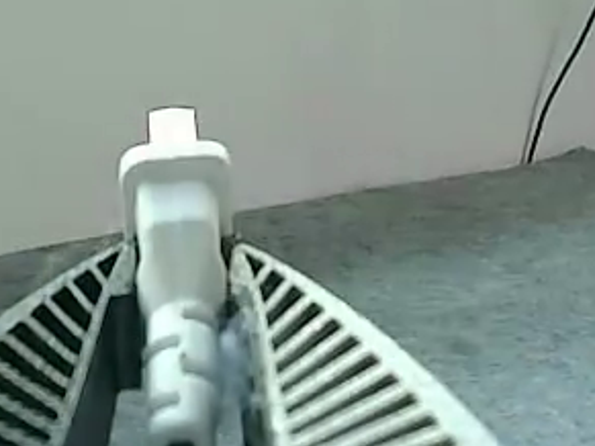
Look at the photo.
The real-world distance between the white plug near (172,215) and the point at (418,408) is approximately 0.050 meters.
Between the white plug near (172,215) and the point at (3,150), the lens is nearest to the white plug near (172,215).
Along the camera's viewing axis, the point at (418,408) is 0.101 meters out.
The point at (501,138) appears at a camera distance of 0.712 meters.
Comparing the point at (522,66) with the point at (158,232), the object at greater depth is the point at (522,66).
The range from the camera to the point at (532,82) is 0.711 meters.
